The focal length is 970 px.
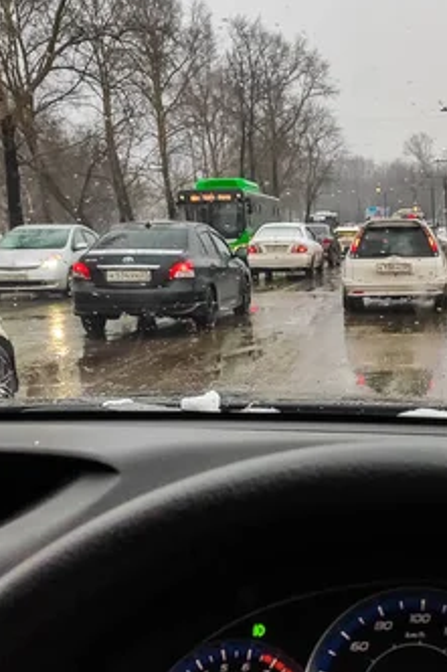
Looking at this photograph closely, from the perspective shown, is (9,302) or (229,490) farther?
(9,302)

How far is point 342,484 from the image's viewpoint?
4.06 feet

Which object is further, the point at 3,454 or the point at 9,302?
the point at 9,302

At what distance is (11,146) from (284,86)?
3129 centimetres

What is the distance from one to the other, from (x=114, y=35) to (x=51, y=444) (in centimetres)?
3076

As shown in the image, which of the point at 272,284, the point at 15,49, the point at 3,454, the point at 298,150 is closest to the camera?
the point at 3,454

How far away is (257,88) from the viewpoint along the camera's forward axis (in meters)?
58.0

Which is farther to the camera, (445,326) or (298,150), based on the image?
(298,150)

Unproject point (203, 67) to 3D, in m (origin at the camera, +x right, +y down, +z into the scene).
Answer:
(-0.92, -12.42, 45.26)

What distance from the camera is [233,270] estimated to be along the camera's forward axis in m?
15.1

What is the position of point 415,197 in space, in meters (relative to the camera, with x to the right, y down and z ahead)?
(14.61, -10.55, 73.14)

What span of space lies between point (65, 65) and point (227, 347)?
79.6ft

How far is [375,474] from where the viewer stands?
4.05 ft

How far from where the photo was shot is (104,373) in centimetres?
975

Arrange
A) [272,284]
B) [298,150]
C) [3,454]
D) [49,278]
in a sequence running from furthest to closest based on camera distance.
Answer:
[298,150] > [272,284] > [49,278] > [3,454]

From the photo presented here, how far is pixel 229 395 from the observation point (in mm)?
2933

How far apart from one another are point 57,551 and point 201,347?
1058cm

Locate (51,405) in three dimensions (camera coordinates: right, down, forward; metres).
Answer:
(-0.48, 0.20, 2.76)

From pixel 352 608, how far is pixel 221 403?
1.22 metres

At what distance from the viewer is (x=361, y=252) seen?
15.1m

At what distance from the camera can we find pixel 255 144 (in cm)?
6309

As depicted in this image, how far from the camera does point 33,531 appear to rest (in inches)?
77.9

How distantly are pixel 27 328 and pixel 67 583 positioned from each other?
44.1 ft
